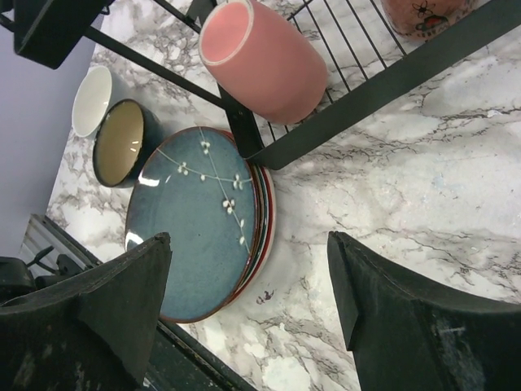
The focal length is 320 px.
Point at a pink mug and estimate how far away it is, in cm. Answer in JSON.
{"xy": [256, 54], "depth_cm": 24.0}
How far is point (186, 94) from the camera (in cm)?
46.9
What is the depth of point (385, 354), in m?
0.08
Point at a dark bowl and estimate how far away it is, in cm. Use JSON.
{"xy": [129, 134], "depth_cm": 47.0}
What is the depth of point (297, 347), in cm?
31.0
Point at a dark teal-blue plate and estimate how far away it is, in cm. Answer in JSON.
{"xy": [194, 191], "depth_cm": 37.2}
